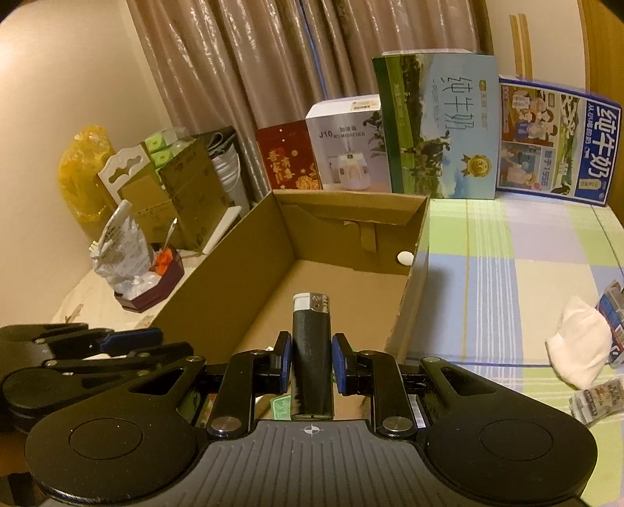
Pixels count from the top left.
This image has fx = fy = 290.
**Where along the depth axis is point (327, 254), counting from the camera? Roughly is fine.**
426 millimetres

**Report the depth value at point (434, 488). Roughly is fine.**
37 millimetres

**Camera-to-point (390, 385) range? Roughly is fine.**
75 millimetres

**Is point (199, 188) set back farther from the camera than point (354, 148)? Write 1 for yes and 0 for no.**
1

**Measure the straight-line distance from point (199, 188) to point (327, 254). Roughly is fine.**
968 millimetres

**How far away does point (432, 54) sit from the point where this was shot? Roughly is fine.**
316 millimetres

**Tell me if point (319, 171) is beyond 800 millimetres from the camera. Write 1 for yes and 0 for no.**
0

